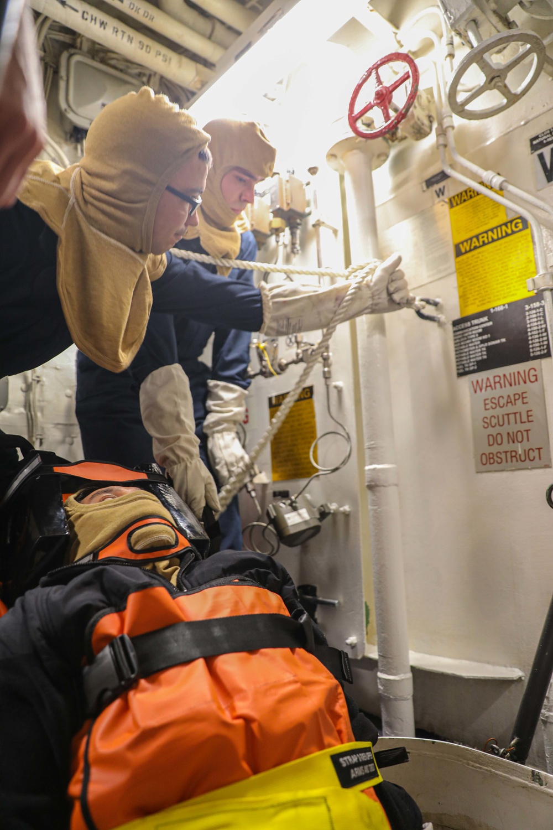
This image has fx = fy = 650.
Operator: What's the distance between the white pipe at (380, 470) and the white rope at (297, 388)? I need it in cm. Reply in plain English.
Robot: Between the white pipe at (380, 470) and the white rope at (297, 388), the distance is 29.0 cm.
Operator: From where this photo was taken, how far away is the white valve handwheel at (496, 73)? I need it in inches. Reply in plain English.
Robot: The distance from the camera to the white valve handwheel at (496, 73) is 51.8 in.
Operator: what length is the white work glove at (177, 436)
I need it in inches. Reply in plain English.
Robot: The true length of the white work glove at (177, 436), not its pixel size, is 13.7 in.
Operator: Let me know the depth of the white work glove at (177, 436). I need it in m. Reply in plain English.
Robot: Looking through the camera, the white work glove at (177, 436) is about 1.470 m away.
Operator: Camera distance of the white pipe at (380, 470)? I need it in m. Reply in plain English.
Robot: From where the picture was taken, the white pipe at (380, 470) is about 1.568 m away.
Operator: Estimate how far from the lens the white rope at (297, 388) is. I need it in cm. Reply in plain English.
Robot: The white rope at (297, 388) lies at roughly 148.0 cm from the camera.
